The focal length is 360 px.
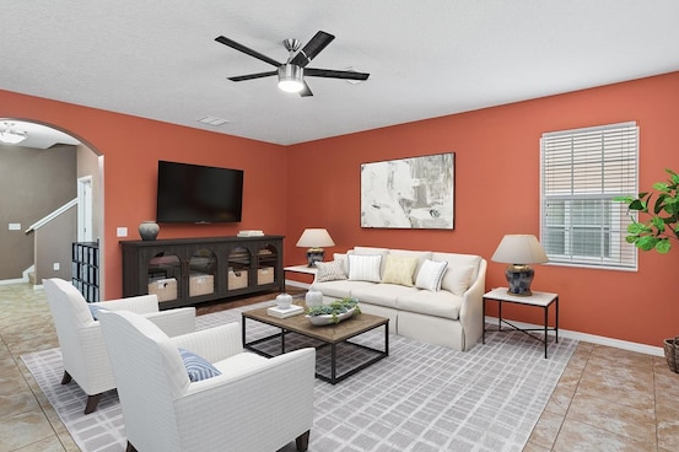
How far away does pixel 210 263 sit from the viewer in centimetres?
534

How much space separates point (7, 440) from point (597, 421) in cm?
363

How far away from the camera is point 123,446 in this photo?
81.6 inches

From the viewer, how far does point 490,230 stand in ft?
14.9

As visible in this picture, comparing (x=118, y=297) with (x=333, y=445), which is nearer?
(x=333, y=445)

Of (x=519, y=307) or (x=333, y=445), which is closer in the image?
(x=333, y=445)

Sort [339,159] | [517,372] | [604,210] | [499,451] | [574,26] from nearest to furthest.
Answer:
1. [499,451]
2. [574,26]
3. [517,372]
4. [604,210]
5. [339,159]

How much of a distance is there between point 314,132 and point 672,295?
15.7 feet

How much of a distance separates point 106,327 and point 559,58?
383cm

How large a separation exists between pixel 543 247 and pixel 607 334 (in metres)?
1.04

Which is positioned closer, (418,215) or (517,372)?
(517,372)

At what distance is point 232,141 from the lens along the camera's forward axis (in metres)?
6.06

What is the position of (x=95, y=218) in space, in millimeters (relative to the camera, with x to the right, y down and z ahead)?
(-4378, -143, 6458)

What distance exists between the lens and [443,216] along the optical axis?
492 cm

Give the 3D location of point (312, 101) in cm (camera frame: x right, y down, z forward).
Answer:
(-32, -149, 433)

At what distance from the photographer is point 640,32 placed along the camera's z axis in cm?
270

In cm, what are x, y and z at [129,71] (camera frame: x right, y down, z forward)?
(-199, -146, 340)

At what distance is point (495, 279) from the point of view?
4.53 metres

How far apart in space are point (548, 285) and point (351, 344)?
2.31 meters

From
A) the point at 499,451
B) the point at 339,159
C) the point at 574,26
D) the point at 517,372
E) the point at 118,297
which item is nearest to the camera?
the point at 499,451

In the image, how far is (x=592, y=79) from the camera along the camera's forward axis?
11.8 feet

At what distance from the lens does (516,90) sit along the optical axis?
3.91 meters

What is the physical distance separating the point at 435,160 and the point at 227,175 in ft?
10.5
